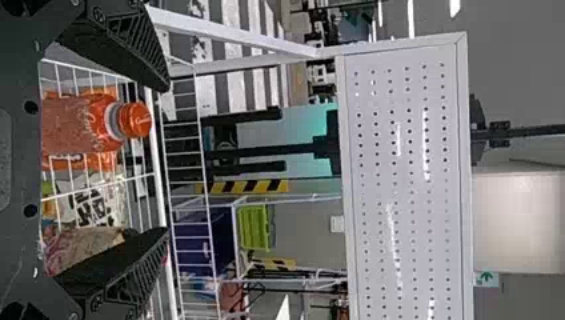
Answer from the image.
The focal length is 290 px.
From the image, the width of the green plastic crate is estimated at 214 millimeters.
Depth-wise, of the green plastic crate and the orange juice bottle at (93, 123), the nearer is the orange juice bottle.
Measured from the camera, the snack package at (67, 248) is 316 millimeters away.
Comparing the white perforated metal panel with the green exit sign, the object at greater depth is the green exit sign.
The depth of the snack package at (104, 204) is 538 millimeters.
